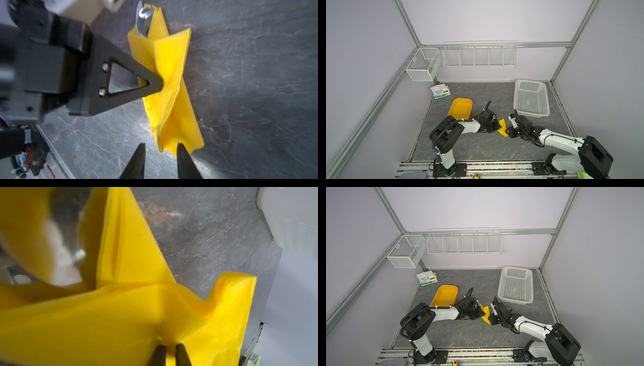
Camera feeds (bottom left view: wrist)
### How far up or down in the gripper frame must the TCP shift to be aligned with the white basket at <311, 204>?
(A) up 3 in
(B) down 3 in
(A)

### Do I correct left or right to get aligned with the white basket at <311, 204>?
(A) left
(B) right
(B)

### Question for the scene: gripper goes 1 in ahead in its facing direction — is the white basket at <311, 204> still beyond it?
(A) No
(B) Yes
(B)

